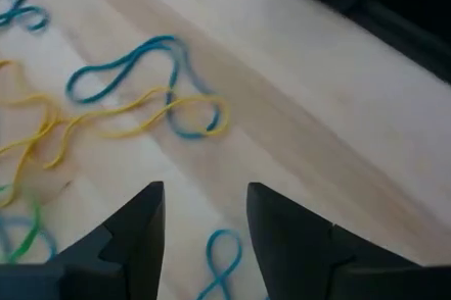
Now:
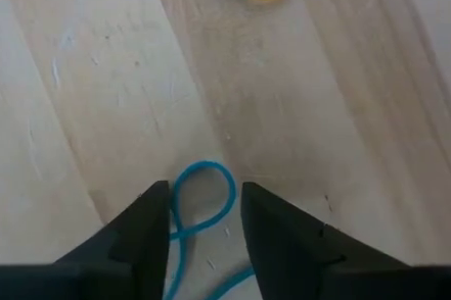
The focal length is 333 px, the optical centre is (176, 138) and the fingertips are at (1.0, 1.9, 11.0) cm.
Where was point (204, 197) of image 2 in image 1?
[225, 252]
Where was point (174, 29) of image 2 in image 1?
[176, 165]
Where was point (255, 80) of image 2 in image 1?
[226, 173]
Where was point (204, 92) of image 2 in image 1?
[202, 190]
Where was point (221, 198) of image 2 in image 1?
[234, 253]
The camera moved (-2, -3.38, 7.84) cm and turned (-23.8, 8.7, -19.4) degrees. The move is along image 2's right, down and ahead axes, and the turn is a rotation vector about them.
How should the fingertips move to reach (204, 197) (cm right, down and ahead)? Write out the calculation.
In image 1: (225, 252)
Lens distortion: small
With the camera's turn undone = (225, 252) rotated by (23.8, -8.7, 19.4) degrees = (158, 112)
Shift in y = 112 - 197 = -85 px
Pixels from centre = 112 - 138 = -26 px
Depth = (focal length × move down - pixels from centre × move ahead) / shift = (333 × (-3.38) - (-26) × 7.84) / (-85) = (-1125.54 - (-203.84)) / (-85) = -921.7 / (-85) = 10.8 cm
Right of the camera = (x - centre x) × depth / focal length = (204 - 176) × 10.8 / 333 = 0.9 cm
Down from the camera = (y - centre y) × depth / focal length = (197 - 138) × 10.8 / 333 = 1.9 cm
Offset = (right, down, depth) - fingertips = (0.9, 1.9, 10.8) - (1.0, 1.9, 11.0) = (-0.1, 0.0, -0.2) cm
If I closed now, would that point be between the fingertips? yes
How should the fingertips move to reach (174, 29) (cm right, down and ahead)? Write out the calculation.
In image 1: (176, 165)
Lens distortion: small
With the camera's turn undone = (176, 165) rotated by (23.8, -8.7, 19.4) degrees = (139, 13)
Shift in x = 139 - 174 = -35 px
Pixels from centre = 139 - 176 = -37 px
Depth = (focal length × move right - pixels from centre × move ahead) / shift = (333 × (-2) - (-37) × 7.84) / (-35) = (-666 - (-290.08)) / (-35) = -375.92 / (-35) = 10.7 cm
Right of the camera = (x - centre x) × depth / focal length = (174 - 176) × 10.7 / 333 = -0.1 cm
Down from the camera = (y - centre y) × depth / focal length = (29 - 138) × 10.7 / 333 = -3.5 cm
Offset = (right, down, depth) - fingertips = (-0.1, -3.5, 10.7) - (1.0, 1.9, 11.0) = (-1.1, -5.4, -0.3) cm
If I closed now, would that point be between the fingertips? no
